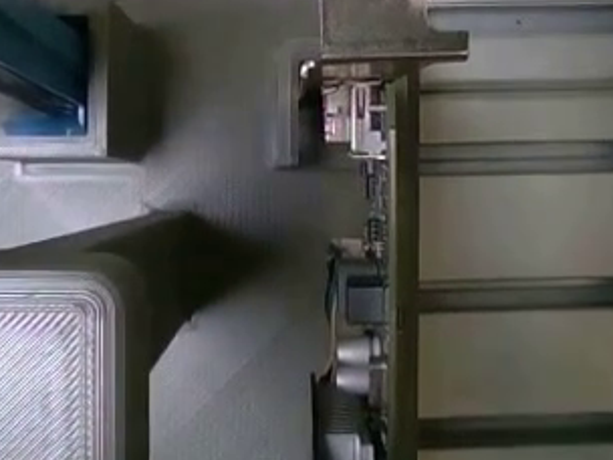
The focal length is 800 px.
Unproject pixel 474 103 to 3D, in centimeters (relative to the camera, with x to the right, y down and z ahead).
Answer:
(4.9, -3.7, 22.9)

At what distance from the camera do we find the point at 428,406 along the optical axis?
233 mm

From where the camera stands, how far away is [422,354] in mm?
232

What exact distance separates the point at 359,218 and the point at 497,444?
0.253 feet

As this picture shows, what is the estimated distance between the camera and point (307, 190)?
8.77 inches

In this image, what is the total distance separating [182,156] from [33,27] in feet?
0.252

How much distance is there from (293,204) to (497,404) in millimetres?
83

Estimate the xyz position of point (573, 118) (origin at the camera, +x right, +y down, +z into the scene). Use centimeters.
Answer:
(7.7, -3.3, 23.0)

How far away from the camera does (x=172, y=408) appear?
22.4 cm

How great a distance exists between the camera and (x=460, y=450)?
23.4 centimetres

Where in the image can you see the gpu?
[396,259]

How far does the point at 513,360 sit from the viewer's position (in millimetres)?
233

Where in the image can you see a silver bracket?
(388, 25)

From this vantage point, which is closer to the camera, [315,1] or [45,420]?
[45,420]

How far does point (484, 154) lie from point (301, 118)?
0.070m

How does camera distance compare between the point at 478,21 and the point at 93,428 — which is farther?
the point at 478,21

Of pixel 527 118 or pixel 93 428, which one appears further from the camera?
pixel 527 118

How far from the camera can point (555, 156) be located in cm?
23.0

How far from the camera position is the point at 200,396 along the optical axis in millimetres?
224
